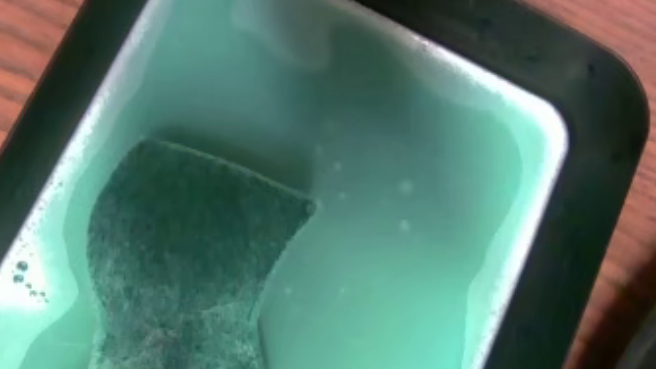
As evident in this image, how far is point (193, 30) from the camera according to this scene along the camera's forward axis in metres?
0.236

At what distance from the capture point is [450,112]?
0.255 meters

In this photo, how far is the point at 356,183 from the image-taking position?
24.1 cm

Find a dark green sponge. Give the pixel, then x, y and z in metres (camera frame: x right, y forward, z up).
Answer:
(181, 332), at (-0.044, 0.186, -0.045)

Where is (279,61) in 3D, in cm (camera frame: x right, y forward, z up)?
(-1.9, 24.2, 4.5)

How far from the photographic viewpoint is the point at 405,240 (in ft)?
0.793

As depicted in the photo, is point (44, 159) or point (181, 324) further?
point (44, 159)

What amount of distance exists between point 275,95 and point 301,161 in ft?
0.087

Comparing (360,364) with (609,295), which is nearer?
(360,364)

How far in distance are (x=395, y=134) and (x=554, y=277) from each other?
79 millimetres

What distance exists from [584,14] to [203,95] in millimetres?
165

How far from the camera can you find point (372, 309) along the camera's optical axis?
23.3cm

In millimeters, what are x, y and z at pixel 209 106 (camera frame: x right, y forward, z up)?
(-44, 233, 28)

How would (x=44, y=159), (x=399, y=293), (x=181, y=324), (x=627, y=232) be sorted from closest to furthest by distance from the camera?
(x=181, y=324), (x=44, y=159), (x=399, y=293), (x=627, y=232)

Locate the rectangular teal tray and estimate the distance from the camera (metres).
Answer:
(525, 146), 0.260 metres

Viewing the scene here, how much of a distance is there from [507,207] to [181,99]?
0.130 meters

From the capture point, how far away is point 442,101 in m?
0.255

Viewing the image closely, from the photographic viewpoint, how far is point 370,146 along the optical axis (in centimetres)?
24.5

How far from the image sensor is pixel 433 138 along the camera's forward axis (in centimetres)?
25.2
